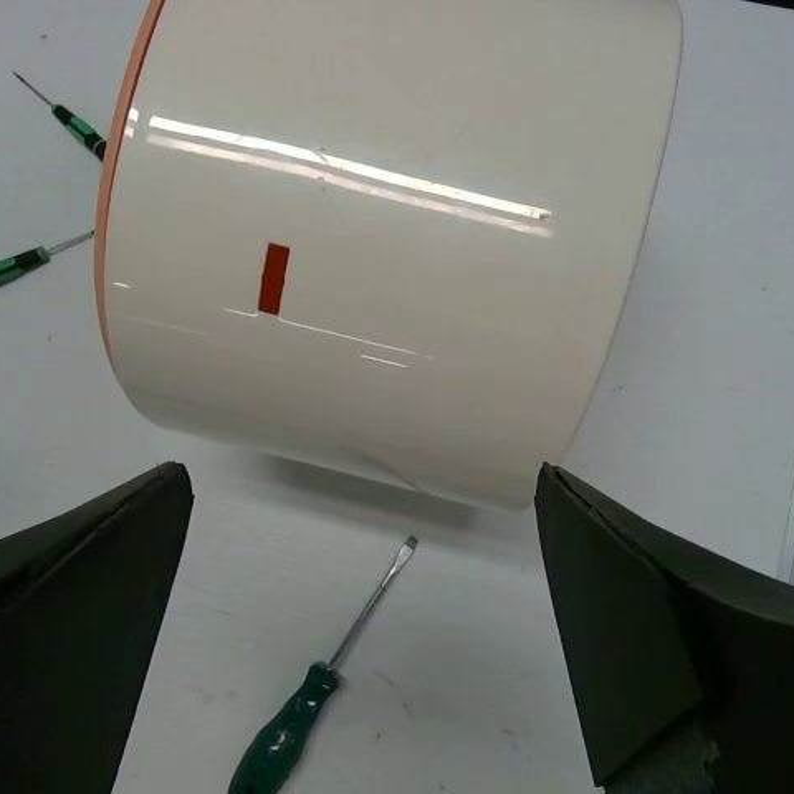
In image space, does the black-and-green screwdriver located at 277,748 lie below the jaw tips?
yes

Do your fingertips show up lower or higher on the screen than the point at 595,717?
higher

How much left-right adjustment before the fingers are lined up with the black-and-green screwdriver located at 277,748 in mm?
63 mm to the left

